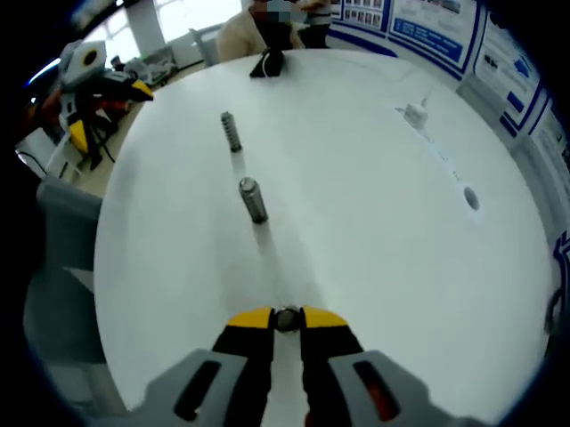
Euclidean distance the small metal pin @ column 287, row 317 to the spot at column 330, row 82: 42.3 centimeters.
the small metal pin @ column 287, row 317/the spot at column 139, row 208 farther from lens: The spot at column 139, row 208.
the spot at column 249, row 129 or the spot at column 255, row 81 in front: The spot at column 249, row 129.
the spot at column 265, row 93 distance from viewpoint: 29.4 centimeters.
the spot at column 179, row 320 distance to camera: 14.1 centimeters.
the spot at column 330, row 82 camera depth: 31.3 centimeters.
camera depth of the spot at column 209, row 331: 13.8 centimeters.
